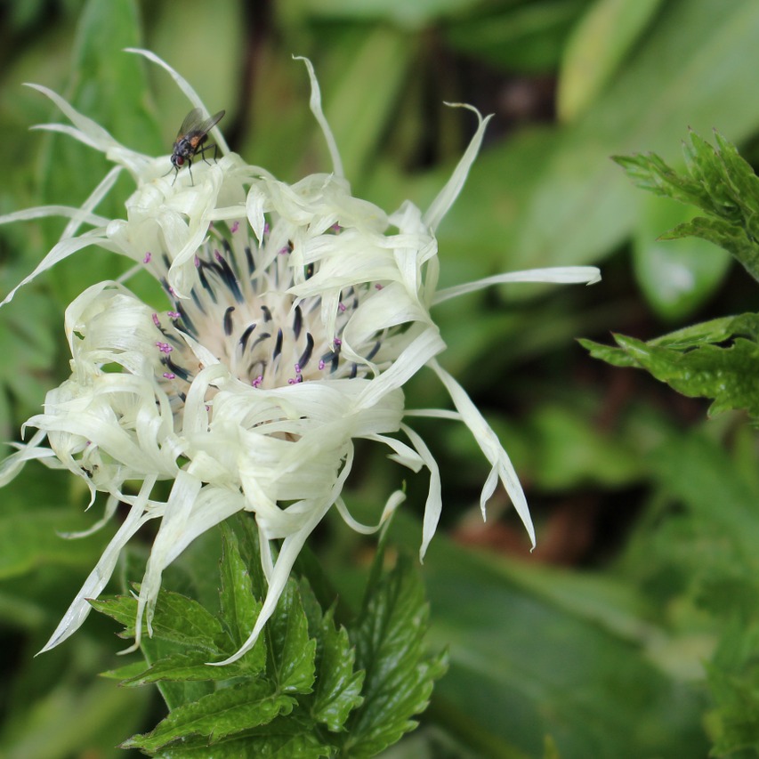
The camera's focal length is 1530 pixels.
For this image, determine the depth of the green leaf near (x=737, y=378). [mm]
142 mm

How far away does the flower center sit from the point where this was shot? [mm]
160 mm

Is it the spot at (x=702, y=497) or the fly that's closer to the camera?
the fly

